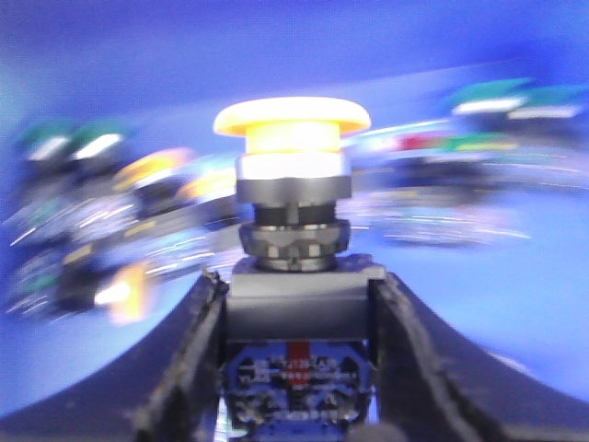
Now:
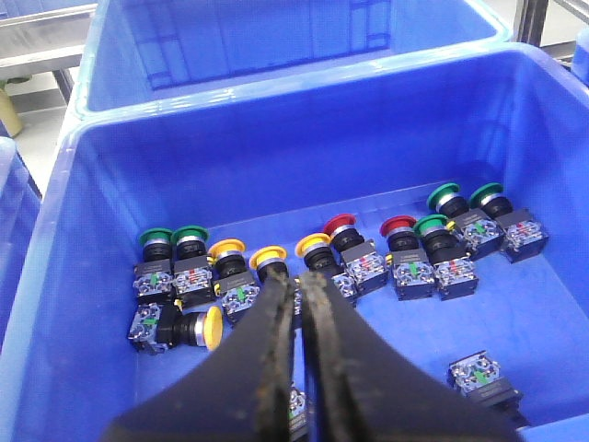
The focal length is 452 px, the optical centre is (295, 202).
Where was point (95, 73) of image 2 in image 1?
out of view
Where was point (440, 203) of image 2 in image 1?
[476, 108]
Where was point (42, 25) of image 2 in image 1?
out of view
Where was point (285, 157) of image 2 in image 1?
[250, 25]
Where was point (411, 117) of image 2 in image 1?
out of view
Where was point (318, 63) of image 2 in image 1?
out of view
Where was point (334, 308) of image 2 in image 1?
on the gripper
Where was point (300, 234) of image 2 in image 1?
hidden
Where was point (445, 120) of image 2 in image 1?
out of view
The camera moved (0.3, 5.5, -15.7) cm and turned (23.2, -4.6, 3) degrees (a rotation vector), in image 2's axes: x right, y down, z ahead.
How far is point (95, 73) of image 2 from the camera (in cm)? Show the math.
Match in image 1: out of view, so can't triangulate
Depth by eye ≈ 46.0 cm
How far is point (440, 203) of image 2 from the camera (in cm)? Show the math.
Match in image 1: (476, 108)
Lens distortion: small
With the camera's turn undone = (476, 108) rotated by (-23.2, 4.6, -3) degrees = (518, 283)
Disparity in y = 283 - 203 = 80 px
Pixels from centre = 283 - 202 = 81 px
Depth = (focal length · move down - pixels from centre · move ahead) / disparity = (452 · 5.5 - 81 · (-15.7)) / 80 = (2486 - (-1271.7)) / 80 = 3757.7 / 80 = 47.0 cm
